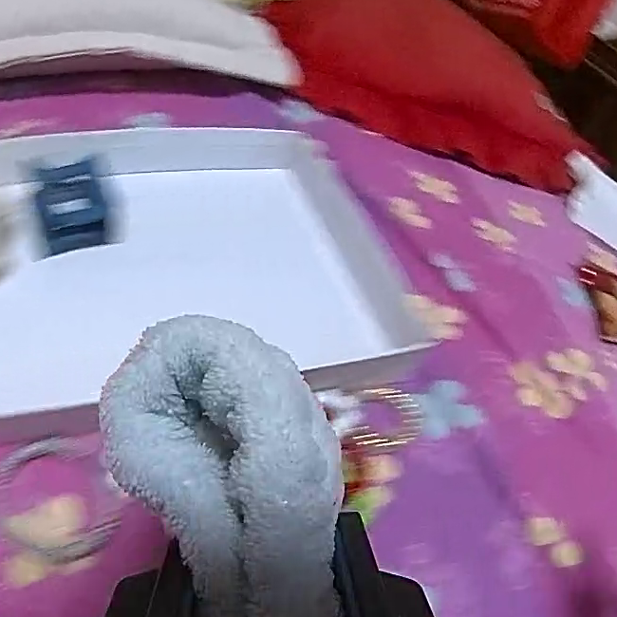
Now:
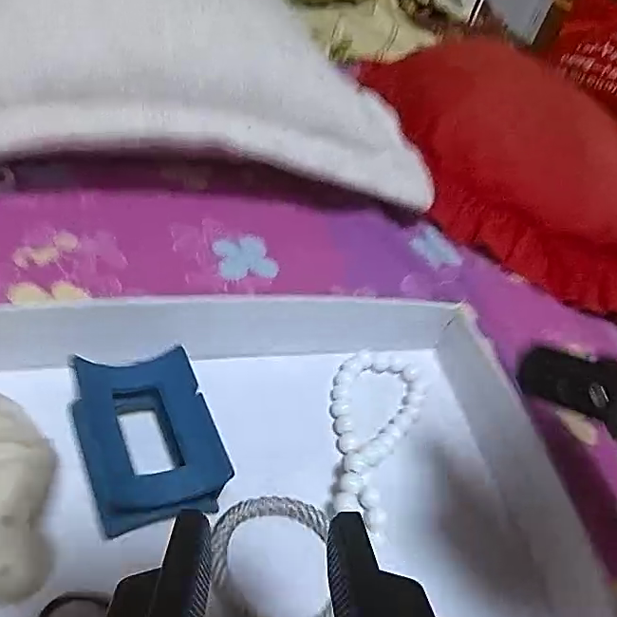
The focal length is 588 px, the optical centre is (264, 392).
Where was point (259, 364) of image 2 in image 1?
[154, 175]
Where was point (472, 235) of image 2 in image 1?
[336, 106]
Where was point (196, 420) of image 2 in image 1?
[101, 185]
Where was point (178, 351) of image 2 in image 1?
[93, 155]
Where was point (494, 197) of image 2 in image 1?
[352, 78]
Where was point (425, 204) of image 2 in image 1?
[289, 83]
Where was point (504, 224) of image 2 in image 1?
[363, 96]
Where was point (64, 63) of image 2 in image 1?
[22, 10]
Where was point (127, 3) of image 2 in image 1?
out of view
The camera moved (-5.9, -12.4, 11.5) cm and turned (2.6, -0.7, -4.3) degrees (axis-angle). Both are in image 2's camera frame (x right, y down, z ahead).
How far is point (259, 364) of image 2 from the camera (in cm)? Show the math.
Match in image 1: (154, 175)
Lens distortion: too large to triangulate
Estimated depth ≈ 27.4 cm
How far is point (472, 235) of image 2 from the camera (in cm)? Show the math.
Match in image 1: (336, 106)
Lens distortion: too large to triangulate
Estimated depth ≈ 38.8 cm
